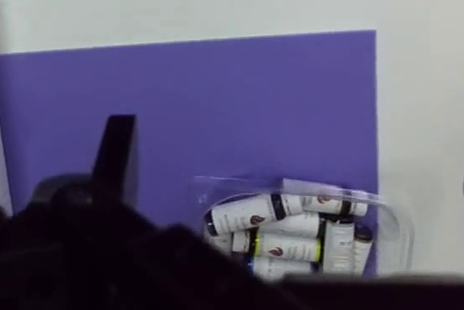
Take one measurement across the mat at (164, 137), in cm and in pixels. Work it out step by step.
Actual span: about 31.7 cm
Edge pixels: (5, 147), (376, 124)
Apparent span = sqrt((376 - 5)^2 + (147 - 124)^2) = 372 px
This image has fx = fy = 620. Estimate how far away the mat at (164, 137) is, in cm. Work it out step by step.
Depth = focal length * actual span / apparent span = 620 * 31.7 / 372 = 52.8 cm
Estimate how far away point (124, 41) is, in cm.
50.5
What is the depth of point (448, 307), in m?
0.091
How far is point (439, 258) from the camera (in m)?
0.551
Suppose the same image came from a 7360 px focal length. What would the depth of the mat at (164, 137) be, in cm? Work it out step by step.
Depth = focal length * actual span / apparent span = 7360 * 31.7 / 372 = 627.2 cm
